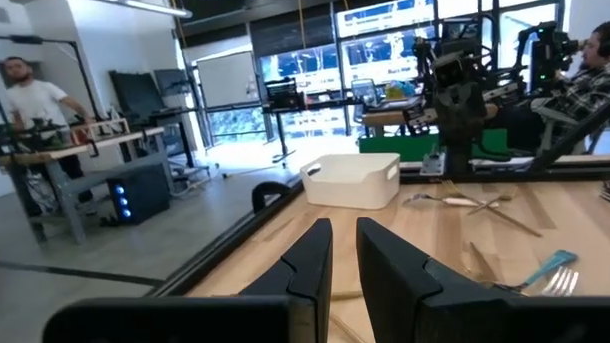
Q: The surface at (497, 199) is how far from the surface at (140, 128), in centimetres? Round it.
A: Just about 376 centimetres.
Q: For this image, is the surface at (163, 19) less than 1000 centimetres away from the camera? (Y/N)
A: Y
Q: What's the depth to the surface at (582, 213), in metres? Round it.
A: Close to 0.50 metres.
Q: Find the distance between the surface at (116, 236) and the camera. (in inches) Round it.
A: Around 118 inches.
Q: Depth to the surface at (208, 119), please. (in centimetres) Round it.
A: Roughly 473 centimetres.
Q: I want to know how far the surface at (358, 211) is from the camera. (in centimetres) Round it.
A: It's roughly 64 centimetres from the lens.
